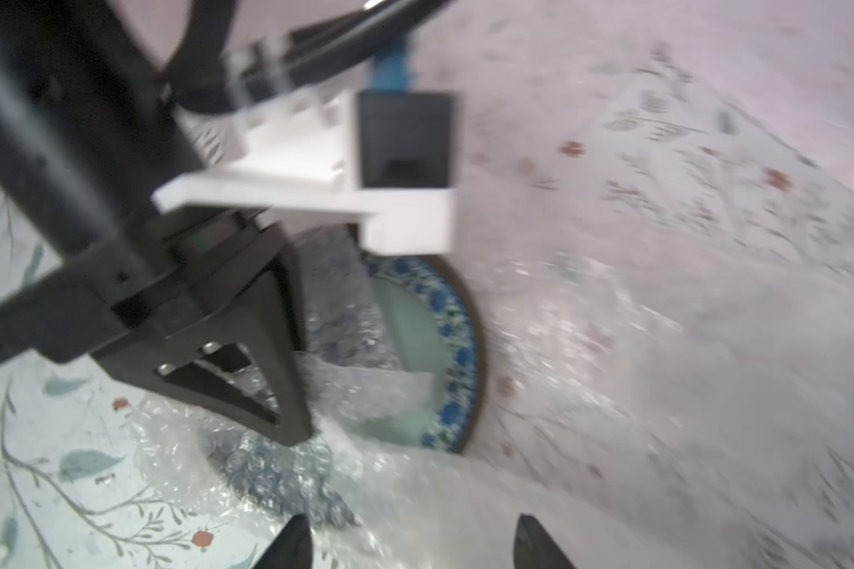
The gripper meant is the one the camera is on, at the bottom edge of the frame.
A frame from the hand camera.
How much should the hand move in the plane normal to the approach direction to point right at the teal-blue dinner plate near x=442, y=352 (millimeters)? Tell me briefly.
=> Shift 15 millimeters to the right and 21 millimeters down.
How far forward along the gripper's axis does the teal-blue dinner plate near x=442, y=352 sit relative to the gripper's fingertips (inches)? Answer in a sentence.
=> The forward distance from the fingertips along the gripper's pointing direction to the teal-blue dinner plate near x=442, y=352 is 4.9 inches.
